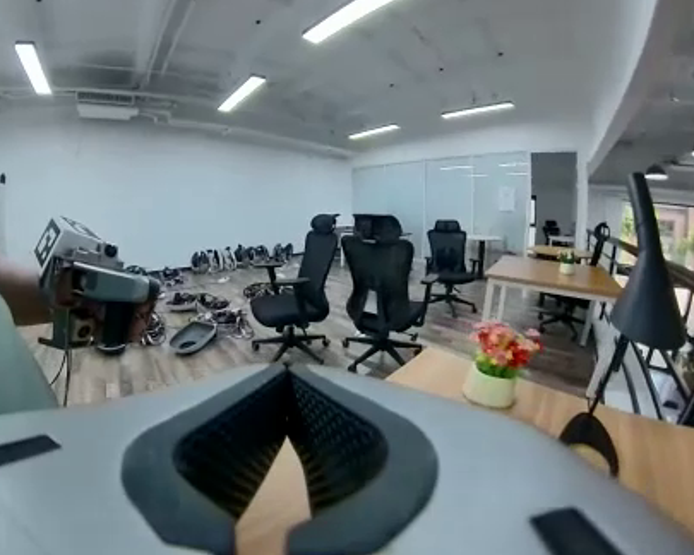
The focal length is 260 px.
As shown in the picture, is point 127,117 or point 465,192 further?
point 465,192

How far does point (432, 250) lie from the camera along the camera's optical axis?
3473mm

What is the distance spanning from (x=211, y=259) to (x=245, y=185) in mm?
1742

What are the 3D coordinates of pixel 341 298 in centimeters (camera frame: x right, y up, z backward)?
(-6.6, -29.1, -354.1)

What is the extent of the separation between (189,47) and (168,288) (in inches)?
143.67

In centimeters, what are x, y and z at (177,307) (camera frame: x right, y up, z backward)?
(-194.3, -40.4, -261.3)

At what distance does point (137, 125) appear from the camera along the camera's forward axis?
10.177ft

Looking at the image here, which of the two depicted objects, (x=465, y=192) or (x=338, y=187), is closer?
(x=465, y=192)

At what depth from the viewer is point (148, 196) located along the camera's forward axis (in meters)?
3.526

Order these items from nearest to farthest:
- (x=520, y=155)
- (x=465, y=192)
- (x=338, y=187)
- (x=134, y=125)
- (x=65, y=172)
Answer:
(x=65, y=172)
(x=134, y=125)
(x=520, y=155)
(x=465, y=192)
(x=338, y=187)

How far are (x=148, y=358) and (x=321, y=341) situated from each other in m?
1.513

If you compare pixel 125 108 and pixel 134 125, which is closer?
pixel 125 108

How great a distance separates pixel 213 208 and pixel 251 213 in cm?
85.0

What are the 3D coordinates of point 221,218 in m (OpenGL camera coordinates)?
(-2.467, 1.154, -4.636)

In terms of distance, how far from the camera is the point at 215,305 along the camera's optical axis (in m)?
2.791

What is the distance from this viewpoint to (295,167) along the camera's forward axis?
5.737 meters

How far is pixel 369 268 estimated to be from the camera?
70.10 inches

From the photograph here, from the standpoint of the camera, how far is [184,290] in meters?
3.370

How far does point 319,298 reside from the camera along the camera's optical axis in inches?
76.31

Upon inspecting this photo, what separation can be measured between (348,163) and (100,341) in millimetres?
7441

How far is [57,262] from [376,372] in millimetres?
2016

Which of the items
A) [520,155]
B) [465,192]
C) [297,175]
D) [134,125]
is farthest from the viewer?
[297,175]

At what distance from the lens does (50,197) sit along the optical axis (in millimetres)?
2289
